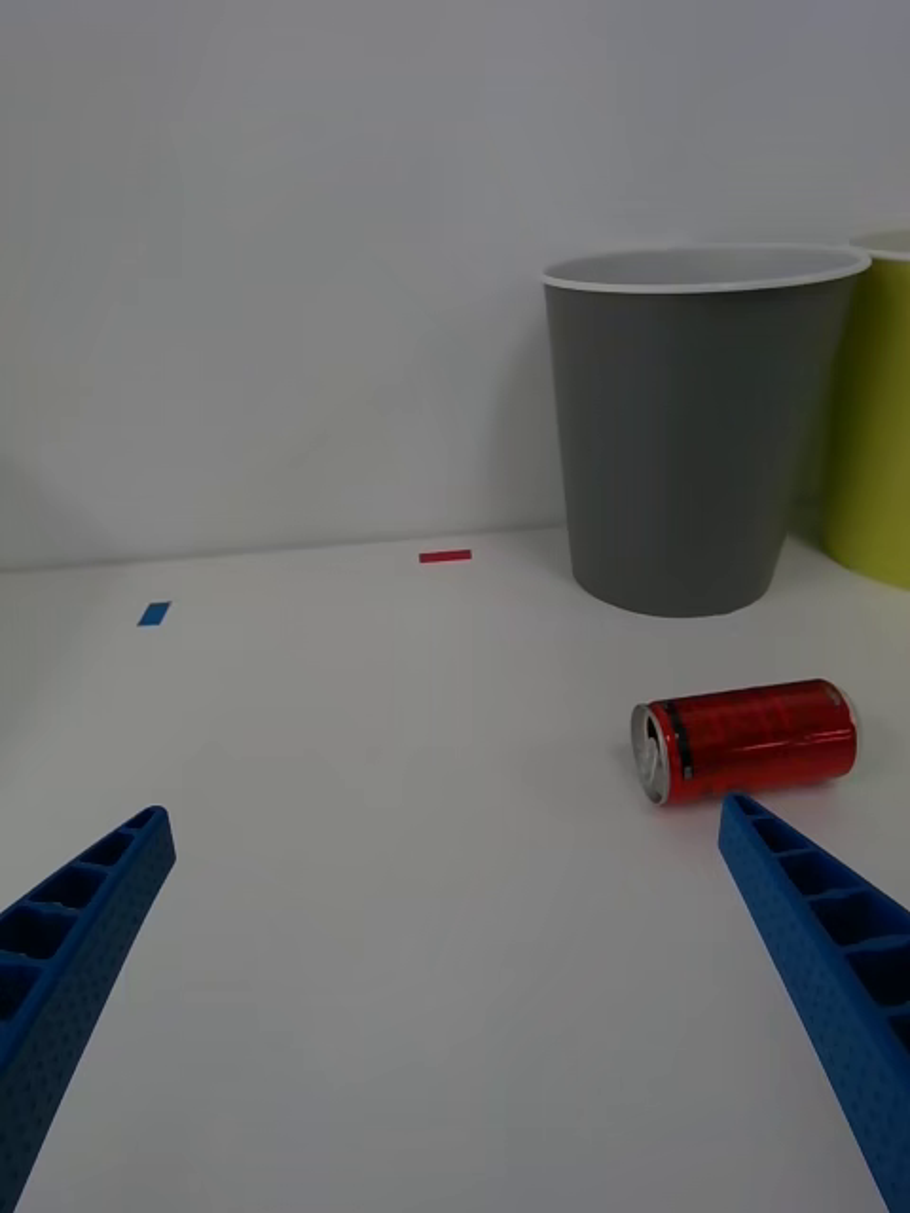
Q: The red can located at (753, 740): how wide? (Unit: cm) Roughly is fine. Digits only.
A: 5
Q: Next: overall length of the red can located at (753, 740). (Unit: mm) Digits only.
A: 108
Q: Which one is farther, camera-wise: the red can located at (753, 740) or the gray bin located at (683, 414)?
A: gray bin
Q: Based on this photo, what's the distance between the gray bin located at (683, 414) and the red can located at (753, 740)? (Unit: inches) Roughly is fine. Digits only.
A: 8
